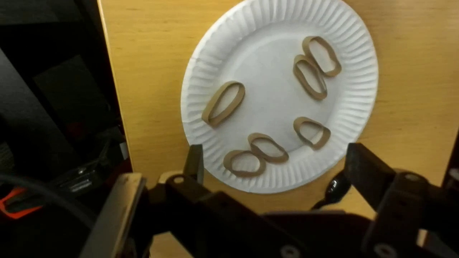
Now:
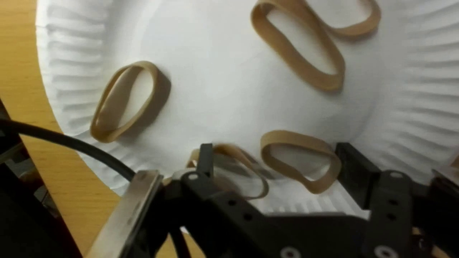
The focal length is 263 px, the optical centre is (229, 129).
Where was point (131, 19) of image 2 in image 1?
[235, 58]
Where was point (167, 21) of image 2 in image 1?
[252, 60]
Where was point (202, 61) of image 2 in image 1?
[265, 79]
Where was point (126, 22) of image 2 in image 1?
[233, 59]
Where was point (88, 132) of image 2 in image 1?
[199, 119]
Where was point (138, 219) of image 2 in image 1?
on the gripper
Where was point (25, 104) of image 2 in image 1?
[150, 106]
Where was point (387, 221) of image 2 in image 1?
on the gripper
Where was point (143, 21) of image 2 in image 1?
[240, 59]
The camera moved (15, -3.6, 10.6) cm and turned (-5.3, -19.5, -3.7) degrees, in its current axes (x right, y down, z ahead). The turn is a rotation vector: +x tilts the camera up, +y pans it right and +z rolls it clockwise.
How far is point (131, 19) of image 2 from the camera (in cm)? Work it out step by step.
Match in image 1: (235, 58)
Lens distortion: small
Corrected for the turn = (235, 58) rotated by (5.3, 19.5, 3.7) degrees = (337, 28)
Disparity in x = 337 − 131 = 206 px
Pixels from centre = 337 − 229 = 108 px
Depth = (focal length × move right − pixels from centre × move ahead) / disparity = (263 × 15 − 108 × 10.6) / 206 = (3945 − 1144.8) / 206 = 2800.2 / 206 = 13.6 cm
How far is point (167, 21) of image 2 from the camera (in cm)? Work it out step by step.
Match in image 1: (252, 60)
Lens distortion: small
Corrected for the turn = (252, 60) rotated by (5.3, 19.5, 3.7) degrees = (357, 30)
Disparity in x = 357 − 167 = 190 px
Pixels from centre = 357 − 229 = 128 px
Depth = (focal length × move right − pixels from centre × move ahead) / disparity = (263 × 15 − 128 × 10.6) / 190 = (3945 − 1356.8) / 190 = 2588.2 / 190 = 13.6 cm
